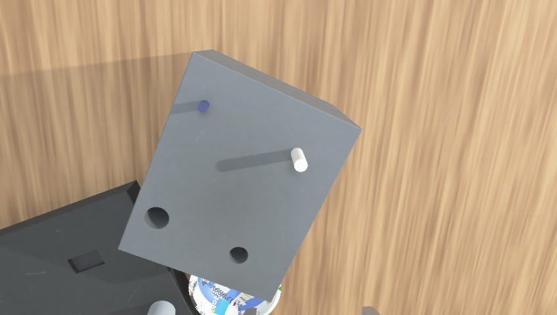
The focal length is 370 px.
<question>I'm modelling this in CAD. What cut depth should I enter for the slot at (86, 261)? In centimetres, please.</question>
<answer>0.4</answer>
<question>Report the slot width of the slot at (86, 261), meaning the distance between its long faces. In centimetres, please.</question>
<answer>1.1</answer>
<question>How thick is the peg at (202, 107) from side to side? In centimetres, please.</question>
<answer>0.4</answer>
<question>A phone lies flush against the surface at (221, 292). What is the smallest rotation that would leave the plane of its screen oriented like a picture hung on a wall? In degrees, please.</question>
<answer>90</answer>
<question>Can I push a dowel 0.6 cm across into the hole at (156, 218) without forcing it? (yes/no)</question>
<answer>yes</answer>
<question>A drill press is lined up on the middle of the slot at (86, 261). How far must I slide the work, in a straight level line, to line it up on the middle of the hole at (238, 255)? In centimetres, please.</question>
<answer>10.3</answer>
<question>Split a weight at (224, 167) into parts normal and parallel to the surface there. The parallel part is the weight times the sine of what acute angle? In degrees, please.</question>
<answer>0</answer>
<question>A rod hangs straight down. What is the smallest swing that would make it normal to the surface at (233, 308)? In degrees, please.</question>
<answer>58</answer>
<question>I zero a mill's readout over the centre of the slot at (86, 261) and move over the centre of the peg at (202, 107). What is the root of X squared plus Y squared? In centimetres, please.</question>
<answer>13.6</answer>
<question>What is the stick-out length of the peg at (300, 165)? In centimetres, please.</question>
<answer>1.7</answer>
